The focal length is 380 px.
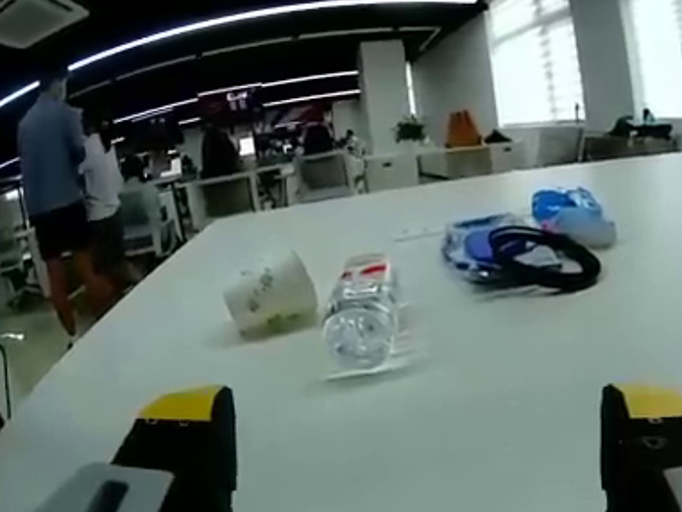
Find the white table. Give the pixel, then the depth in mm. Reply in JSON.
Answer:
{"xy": [577, 371], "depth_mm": 216}

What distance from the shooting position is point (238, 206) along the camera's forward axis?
275.8 cm

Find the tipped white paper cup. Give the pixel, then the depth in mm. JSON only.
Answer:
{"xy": [271, 294], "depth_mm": 357}

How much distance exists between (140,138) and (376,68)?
3.676 m

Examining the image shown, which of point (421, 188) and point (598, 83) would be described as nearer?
point (421, 188)

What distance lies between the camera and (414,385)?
0.253 metres

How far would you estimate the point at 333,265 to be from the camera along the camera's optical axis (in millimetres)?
546

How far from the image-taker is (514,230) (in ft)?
1.391

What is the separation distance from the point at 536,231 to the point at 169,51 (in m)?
5.696

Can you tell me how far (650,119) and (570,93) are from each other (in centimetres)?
113.6

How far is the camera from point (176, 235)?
313.6 cm

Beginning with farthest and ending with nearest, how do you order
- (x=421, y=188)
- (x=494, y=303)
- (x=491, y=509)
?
1. (x=421, y=188)
2. (x=494, y=303)
3. (x=491, y=509)

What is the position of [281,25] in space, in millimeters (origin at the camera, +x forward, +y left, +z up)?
(4731, 1023, 3234)

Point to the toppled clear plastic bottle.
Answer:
(362, 308)

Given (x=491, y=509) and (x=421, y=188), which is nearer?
(x=491, y=509)

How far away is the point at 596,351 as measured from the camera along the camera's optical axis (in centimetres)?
22.6

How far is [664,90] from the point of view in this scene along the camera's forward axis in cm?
200.2

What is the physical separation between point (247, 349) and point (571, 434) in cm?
27.8

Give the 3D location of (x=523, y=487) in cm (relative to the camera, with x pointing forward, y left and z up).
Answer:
(14.7, -8.1, -11.9)

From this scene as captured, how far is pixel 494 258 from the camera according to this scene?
382 millimetres
